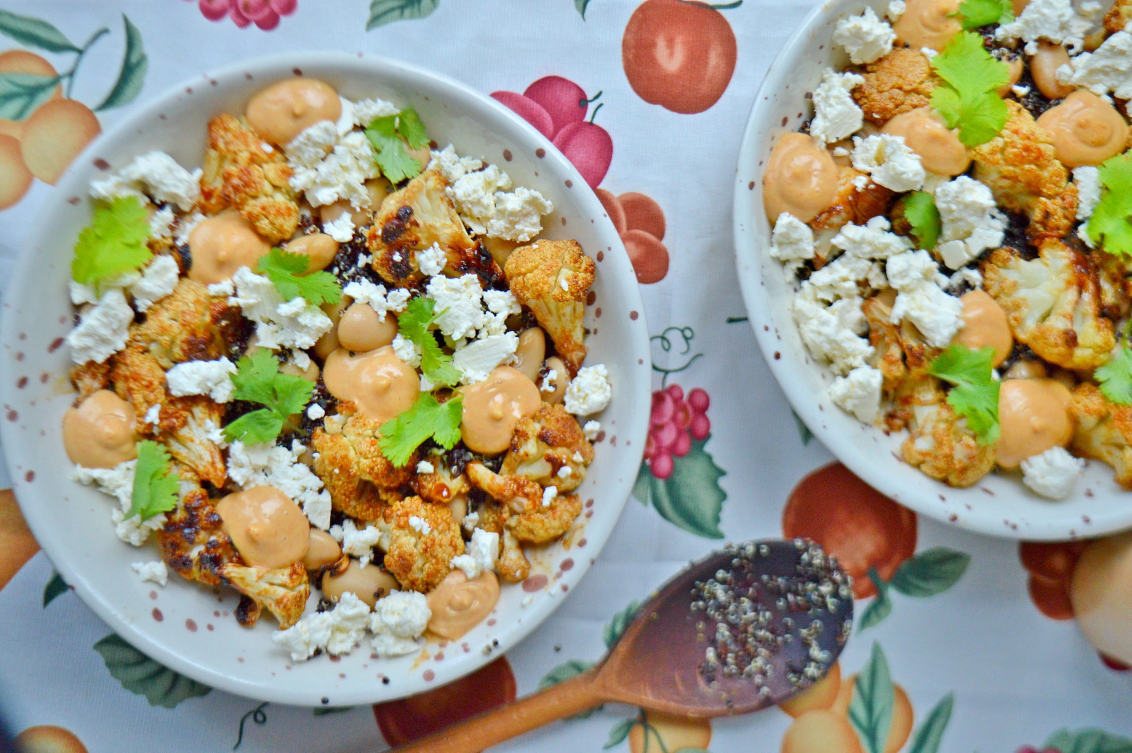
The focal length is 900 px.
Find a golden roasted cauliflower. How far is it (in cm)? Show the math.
Position in the image: (555, 291)
Edges: (538, 241), (576, 371)
Apparent span = √((576 - 538)² + (371 - 241)²) = 135 px
Real span ≈ 4.5 cm
Distance = focal length × real span / apparent span = 900 × 4.5 / 135 = 30.0 cm
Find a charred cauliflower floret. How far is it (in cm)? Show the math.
Position in the image: (1028, 175)
Edges: (1007, 101), (1062, 236)
Apparent span = √((1062 - 1007)² + (236 - 101)²) = 146 px
Real span ≈ 4.9 cm
Distance = focal length × real span / apparent span = 900 × 4.9 / 146 = 30.2 cm
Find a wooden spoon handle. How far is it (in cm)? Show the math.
Position in the image: (512, 718)
Edges: (399, 752), (595, 689)
Apparent span = √((595 - 399)² + (752 - 689)²) = 206 px
Real span ≈ 7.5 cm
Distance = focal length × real span / apparent span = 900 × 7.5 / 206 = 32.8 cm
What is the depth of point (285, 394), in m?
0.297
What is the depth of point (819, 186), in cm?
29.9
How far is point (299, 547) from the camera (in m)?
0.293
